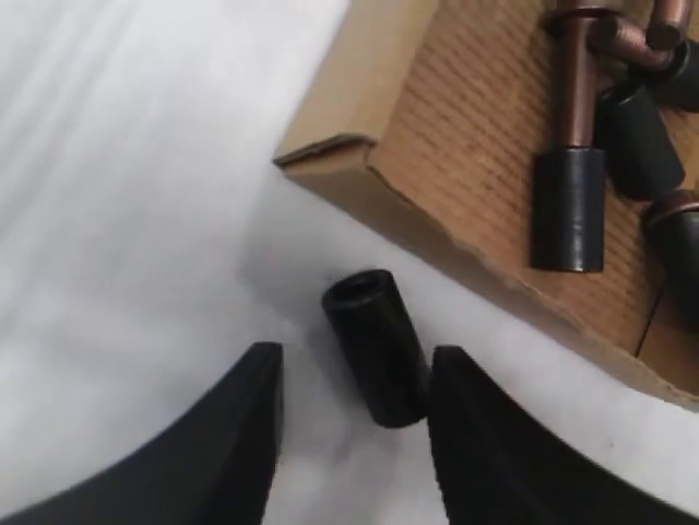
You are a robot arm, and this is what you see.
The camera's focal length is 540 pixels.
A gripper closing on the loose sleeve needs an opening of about 17 millimeters.
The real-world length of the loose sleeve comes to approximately 36 millimeters.
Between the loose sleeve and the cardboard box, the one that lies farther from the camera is the loose sleeve.
